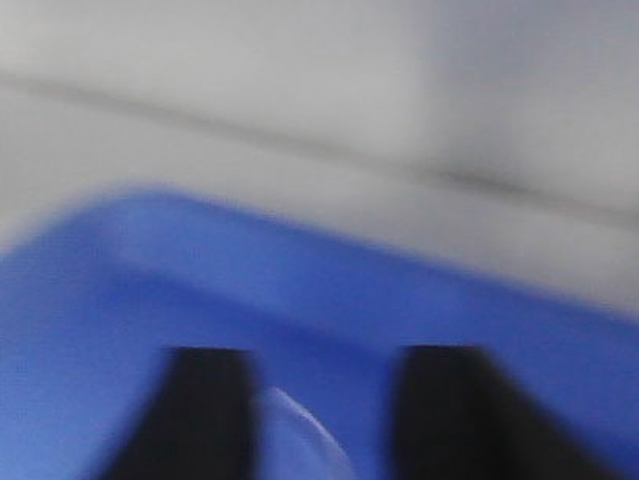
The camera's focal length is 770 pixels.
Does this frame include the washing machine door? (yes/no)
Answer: No
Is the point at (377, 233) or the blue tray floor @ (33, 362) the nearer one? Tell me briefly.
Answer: It's the blue tray floor @ (33, 362).
